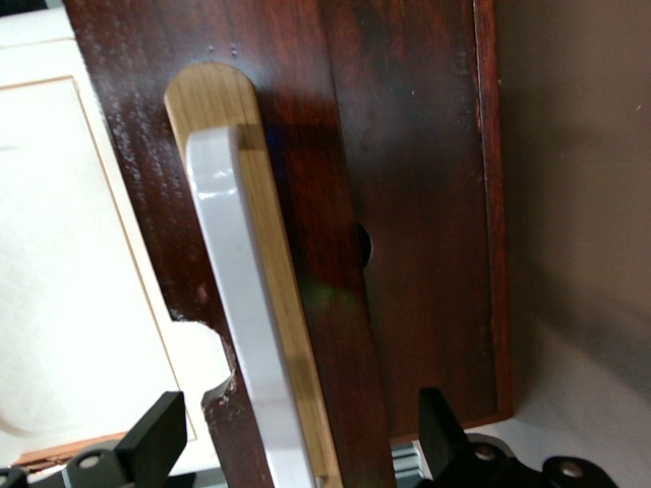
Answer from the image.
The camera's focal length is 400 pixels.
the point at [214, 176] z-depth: 10.8 centimetres.
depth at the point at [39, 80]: 22.3 centimetres.
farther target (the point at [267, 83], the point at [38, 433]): The point at [38, 433].
